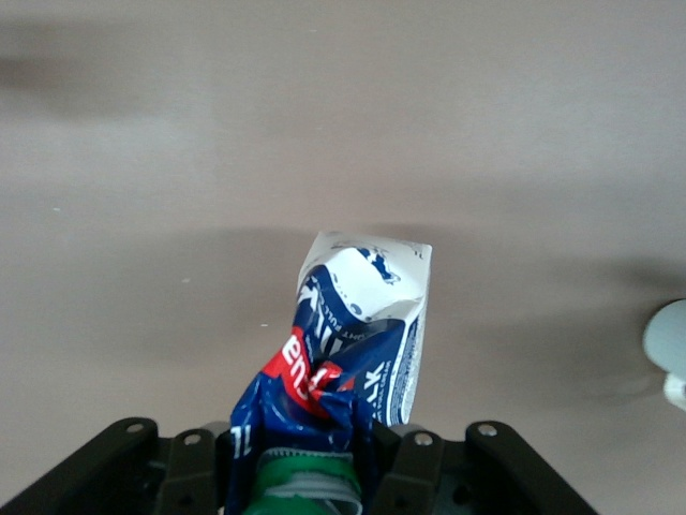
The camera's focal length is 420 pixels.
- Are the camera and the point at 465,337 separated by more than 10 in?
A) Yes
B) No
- A
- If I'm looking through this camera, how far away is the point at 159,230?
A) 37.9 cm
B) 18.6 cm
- A
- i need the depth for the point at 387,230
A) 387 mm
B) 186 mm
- A
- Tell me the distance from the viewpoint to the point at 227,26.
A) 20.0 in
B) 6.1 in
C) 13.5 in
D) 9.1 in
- C
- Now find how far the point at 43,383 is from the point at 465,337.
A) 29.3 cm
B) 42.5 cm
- B
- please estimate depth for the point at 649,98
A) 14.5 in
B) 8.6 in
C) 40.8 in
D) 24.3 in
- A
